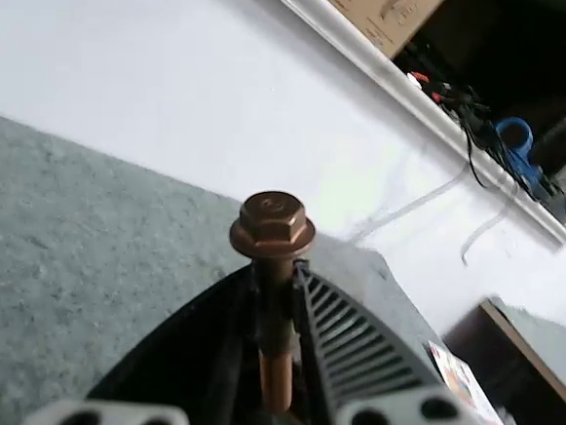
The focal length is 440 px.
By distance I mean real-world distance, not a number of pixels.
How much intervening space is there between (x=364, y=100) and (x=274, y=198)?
0.487 metres

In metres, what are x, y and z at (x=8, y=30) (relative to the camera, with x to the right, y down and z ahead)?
(-0.232, -0.153, 0.373)

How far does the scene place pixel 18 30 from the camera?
376 mm

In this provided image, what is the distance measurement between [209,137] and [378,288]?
35.6cm

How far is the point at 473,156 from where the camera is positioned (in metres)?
0.696

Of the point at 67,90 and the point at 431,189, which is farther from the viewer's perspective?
the point at 431,189

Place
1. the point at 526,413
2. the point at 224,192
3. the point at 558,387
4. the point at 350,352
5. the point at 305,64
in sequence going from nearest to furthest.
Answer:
1. the point at 350,352
2. the point at 305,64
3. the point at 224,192
4. the point at 558,387
5. the point at 526,413

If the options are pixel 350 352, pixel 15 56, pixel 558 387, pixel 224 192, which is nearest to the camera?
pixel 350 352

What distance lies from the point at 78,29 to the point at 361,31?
31.9 centimetres

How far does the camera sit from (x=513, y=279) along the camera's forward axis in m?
1.172

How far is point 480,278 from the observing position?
1.091 meters

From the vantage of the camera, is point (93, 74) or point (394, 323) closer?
point (93, 74)

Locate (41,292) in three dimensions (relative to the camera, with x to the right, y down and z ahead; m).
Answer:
(-0.159, 0.053, 0.292)

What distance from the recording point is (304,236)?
0.130 meters

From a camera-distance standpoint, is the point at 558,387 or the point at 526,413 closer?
the point at 558,387

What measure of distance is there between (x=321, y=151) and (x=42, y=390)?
1.488ft

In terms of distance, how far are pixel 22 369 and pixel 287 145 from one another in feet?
1.341

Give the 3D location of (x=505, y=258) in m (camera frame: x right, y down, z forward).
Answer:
(0.547, 0.114, 1.079)

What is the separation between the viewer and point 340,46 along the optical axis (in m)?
0.497

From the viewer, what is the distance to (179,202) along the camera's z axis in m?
0.499

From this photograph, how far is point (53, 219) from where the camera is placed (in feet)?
1.152

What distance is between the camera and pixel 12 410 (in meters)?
0.225
